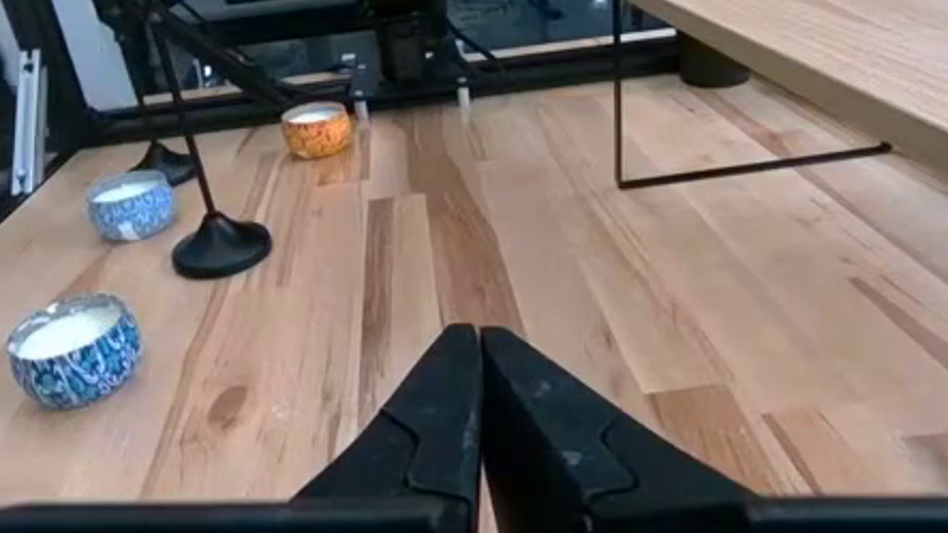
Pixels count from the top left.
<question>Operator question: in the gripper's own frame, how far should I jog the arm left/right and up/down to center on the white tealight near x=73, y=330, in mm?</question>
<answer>192 mm left / 118 mm down</answer>
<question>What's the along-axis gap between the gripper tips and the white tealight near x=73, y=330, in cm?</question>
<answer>22.0 cm</answer>
